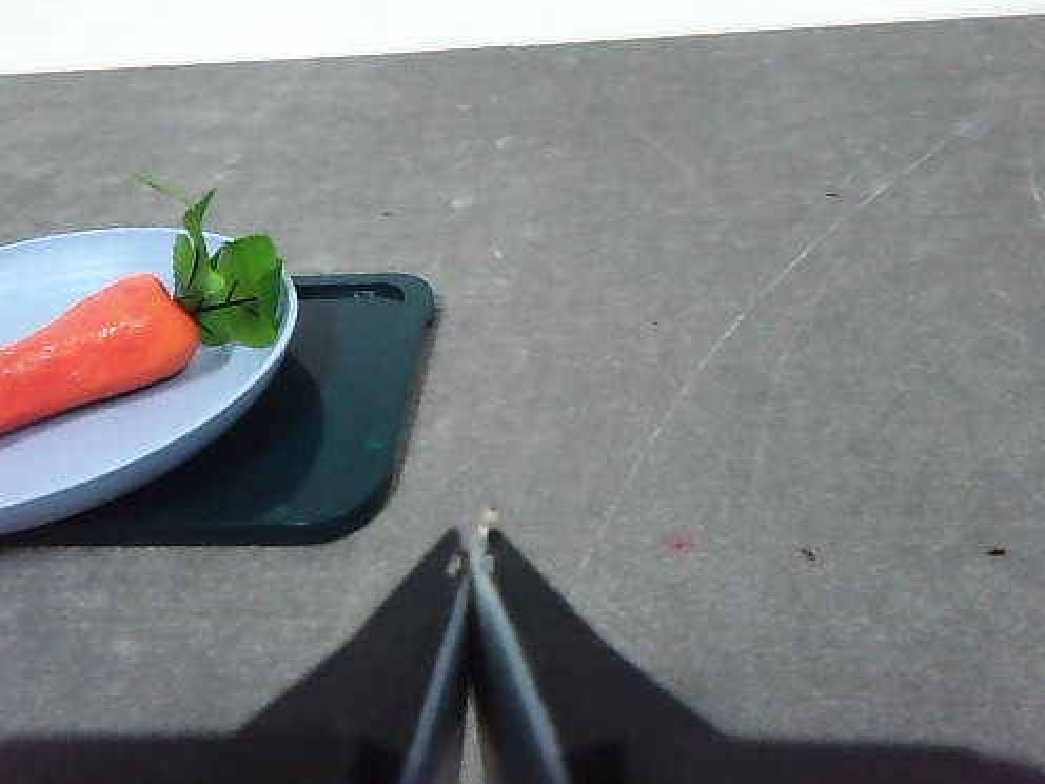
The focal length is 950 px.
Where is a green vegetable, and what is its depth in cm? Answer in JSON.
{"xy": [228, 287], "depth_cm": 36.9}
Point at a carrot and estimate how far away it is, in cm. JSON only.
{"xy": [129, 336], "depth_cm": 34.7}
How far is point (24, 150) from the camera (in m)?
0.64
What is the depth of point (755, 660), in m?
0.25
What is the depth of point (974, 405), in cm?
33.1
